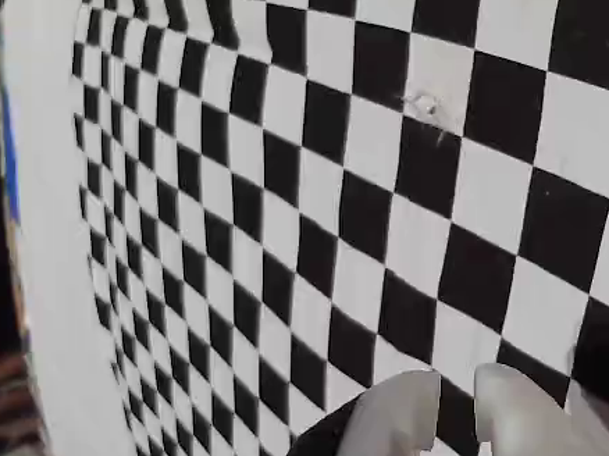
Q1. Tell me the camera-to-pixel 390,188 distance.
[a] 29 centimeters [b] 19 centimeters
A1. [b] 19 centimeters

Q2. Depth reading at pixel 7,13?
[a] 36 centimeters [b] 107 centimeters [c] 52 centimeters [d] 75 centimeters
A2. [c] 52 centimeters

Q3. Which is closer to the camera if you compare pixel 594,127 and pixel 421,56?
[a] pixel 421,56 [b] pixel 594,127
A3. [b] pixel 594,127

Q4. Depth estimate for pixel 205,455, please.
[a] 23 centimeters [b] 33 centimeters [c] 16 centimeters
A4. [b] 33 centimeters

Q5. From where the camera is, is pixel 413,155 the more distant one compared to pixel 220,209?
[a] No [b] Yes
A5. [a] No

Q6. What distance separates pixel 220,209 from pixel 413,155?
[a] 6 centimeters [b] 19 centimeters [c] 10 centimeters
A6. [c] 10 centimeters

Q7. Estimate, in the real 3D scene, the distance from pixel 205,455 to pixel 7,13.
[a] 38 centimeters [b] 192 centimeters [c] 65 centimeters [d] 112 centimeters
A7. [a] 38 centimeters

